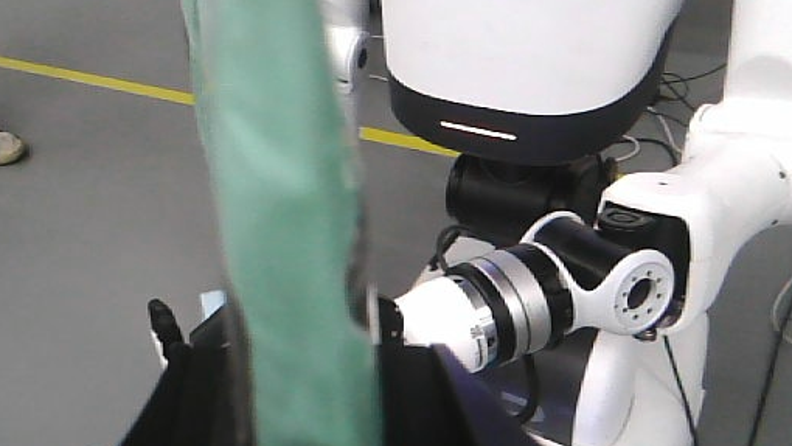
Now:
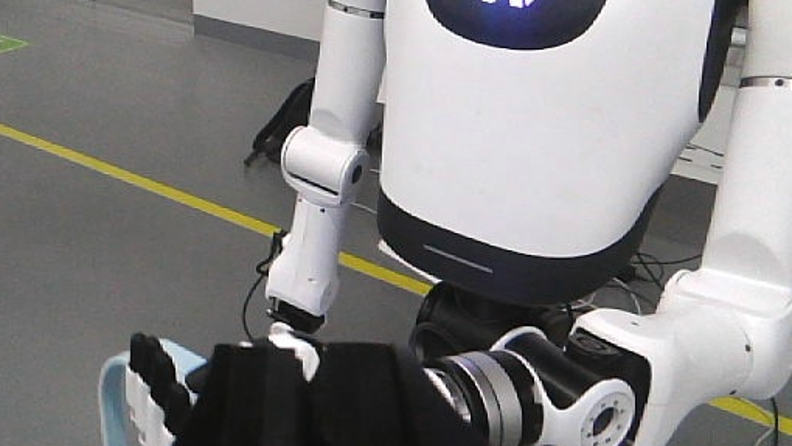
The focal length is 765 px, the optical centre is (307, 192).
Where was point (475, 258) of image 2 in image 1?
[496, 127]
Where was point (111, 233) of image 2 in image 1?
[131, 148]
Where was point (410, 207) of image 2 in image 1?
[421, 86]
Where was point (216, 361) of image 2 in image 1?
on the gripper
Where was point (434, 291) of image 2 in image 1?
[458, 162]
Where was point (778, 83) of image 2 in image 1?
out of view
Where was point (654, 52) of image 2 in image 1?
out of view
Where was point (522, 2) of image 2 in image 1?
out of view
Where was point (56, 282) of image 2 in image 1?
[90, 204]
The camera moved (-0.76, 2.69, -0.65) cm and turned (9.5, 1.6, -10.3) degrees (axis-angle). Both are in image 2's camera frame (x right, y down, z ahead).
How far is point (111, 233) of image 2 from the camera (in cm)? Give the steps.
Match in image 1: (131, 148)
Lens distortion: small
Corrected for the turn = (131, 148) rotated by (-9.5, -1.6, 10.3) degrees = (108, 242)
Parallax in y = 242 - 233 = 9 px, too small to triangulate
Depth ≈ 234.9 cm
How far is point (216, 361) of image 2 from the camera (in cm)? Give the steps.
Match in image 1: it moves with the camera, so can't triangulate
Depth ≈ 11.5 cm
